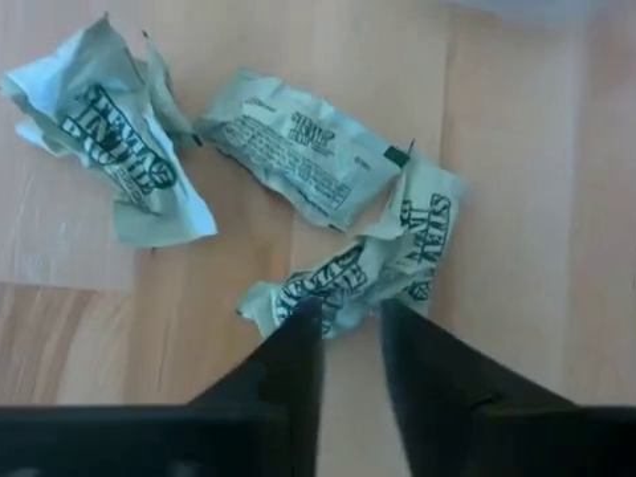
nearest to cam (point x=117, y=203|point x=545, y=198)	point x=117, y=203
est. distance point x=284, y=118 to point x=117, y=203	5 centimeters
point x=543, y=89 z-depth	14 centimeters
